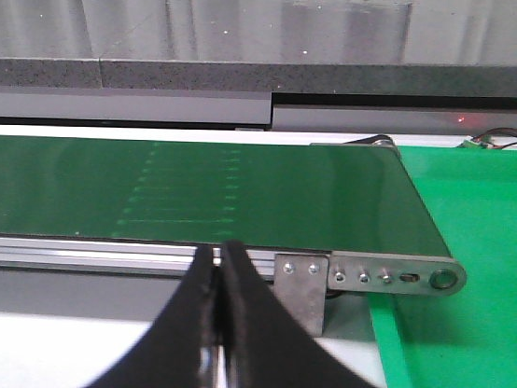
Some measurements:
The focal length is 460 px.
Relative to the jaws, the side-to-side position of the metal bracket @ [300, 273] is 5cm to the right.
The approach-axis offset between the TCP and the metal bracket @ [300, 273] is 15cm.
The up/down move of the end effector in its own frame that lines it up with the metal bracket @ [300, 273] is 10cm down.
